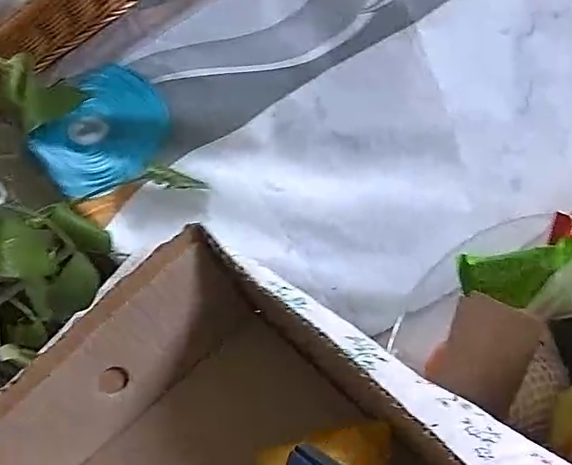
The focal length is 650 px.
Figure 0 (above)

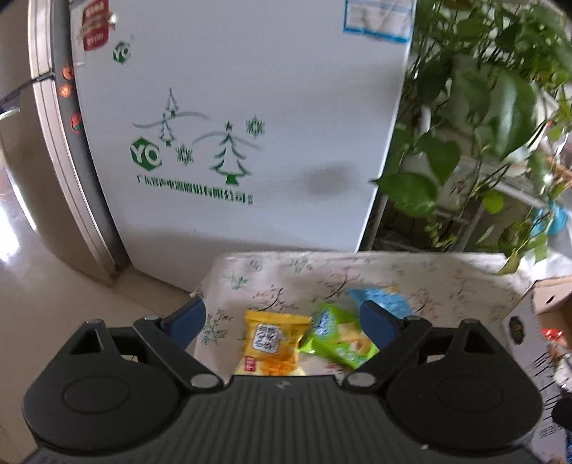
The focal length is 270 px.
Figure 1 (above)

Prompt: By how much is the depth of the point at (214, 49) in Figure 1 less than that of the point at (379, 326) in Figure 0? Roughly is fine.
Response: 42cm.

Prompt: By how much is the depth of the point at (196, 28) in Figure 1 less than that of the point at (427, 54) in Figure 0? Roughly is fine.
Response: 29cm.

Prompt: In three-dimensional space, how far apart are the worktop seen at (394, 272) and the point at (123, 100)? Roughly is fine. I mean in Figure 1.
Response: Approximately 46cm.

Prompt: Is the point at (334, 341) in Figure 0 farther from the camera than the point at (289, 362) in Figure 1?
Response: Yes.

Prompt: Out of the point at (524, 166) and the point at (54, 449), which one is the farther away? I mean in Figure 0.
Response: The point at (524, 166).

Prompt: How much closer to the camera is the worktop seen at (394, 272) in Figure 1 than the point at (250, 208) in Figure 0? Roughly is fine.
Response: 20cm.

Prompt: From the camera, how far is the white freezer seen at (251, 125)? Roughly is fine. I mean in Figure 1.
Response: Approximately 28cm.

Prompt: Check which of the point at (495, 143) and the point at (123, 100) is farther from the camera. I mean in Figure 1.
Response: The point at (123, 100).

